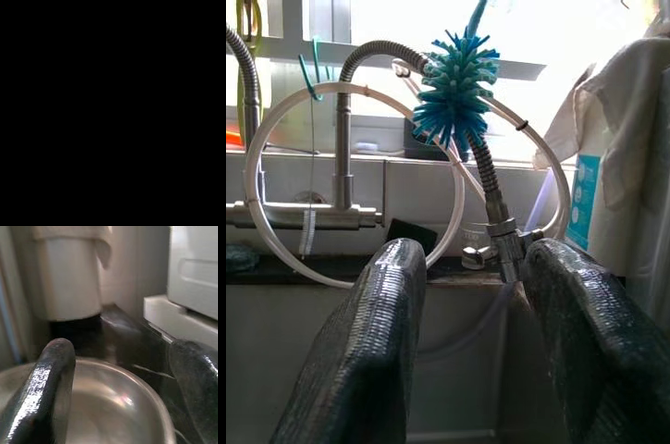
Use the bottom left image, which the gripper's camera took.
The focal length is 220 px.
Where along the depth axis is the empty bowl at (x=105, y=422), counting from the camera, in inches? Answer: Roughly 7.6 in from the viewpoint.
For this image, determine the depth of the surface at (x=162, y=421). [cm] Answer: Roughly 15.4 cm from the viewpoint.
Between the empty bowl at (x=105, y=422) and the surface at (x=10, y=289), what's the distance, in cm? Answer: Close to 18.2 cm.
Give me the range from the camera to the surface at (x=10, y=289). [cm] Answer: The depth is 24.5 cm.
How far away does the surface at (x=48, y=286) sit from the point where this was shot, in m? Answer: Close to 0.360 m.
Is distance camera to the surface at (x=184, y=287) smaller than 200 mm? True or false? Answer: false
